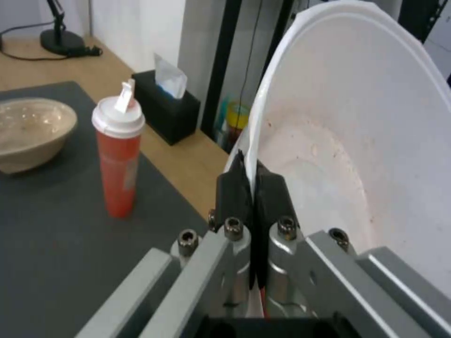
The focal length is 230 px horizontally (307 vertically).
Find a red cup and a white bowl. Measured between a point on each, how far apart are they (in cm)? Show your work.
Red cup: pixel (120, 129), depth ≈ 40.0 cm
White bowl: pixel (36, 126), depth ≈ 55.9 cm
Gap across the image ≈ 28.3 cm
Depth gap = 55.9 − 40.0 = 15.9 cm
Total distance = √(gap across the image² + depth gap²) = √(28.3² + 15.9²) = 32.5 cm
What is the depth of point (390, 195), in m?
0.207
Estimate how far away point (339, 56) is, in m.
0.175
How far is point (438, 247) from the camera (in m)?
0.183
